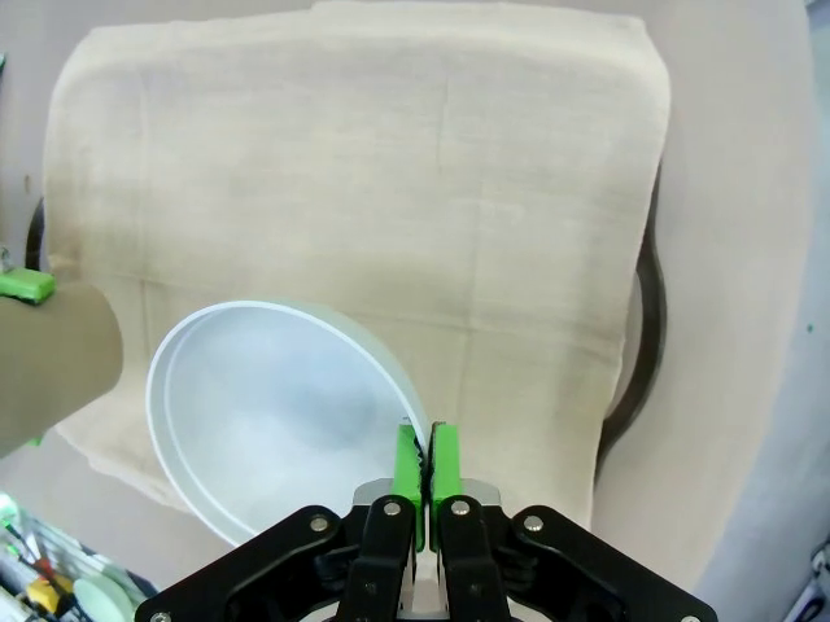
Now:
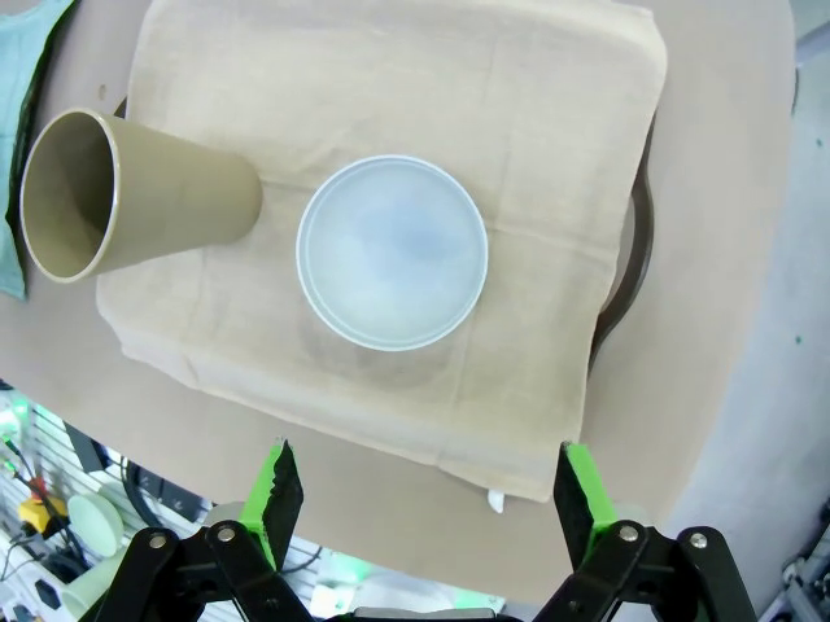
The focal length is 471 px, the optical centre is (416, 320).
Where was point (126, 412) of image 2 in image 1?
[105, 523]
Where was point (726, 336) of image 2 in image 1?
[752, 412]
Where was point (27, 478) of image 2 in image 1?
[32, 561]
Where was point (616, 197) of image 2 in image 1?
[617, 276]
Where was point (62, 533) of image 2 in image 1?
[74, 611]
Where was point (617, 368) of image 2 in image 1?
[627, 466]
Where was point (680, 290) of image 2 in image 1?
[697, 371]
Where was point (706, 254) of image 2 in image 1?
[727, 324]
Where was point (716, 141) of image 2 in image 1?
[735, 183]
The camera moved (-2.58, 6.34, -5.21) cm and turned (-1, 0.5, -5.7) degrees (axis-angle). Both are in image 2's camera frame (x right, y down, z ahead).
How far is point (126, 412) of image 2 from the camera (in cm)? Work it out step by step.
Same point in image 1: (105, 523)
Lens distortion: too large to triangulate
Depth ≈ 39.7 cm
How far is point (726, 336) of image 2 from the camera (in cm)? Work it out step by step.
Same point in image 1: (752, 412)
Lens distortion: too large to triangulate
Depth ≈ 29.6 cm
